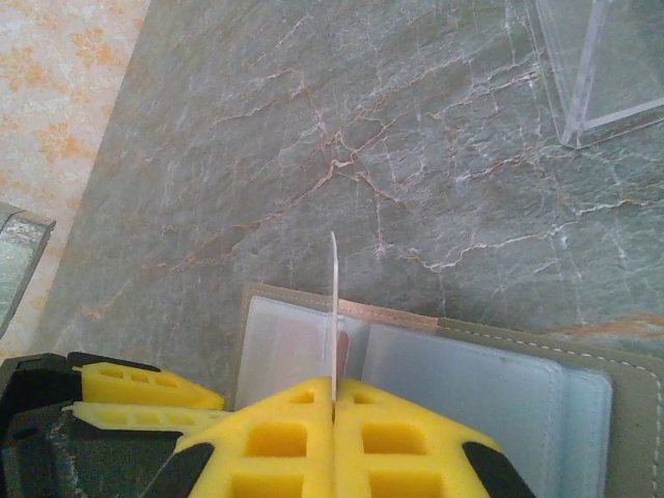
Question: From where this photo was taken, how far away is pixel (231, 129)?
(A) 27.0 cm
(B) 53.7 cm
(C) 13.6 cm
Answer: A

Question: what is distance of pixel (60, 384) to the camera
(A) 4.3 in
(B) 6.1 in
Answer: B

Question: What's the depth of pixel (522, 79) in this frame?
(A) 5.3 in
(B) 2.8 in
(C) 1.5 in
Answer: A

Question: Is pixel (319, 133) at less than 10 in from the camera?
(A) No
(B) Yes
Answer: B

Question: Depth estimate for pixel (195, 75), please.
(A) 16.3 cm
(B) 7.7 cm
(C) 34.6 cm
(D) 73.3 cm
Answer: C

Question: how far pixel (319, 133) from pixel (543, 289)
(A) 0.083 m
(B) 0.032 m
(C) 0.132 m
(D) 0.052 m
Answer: C

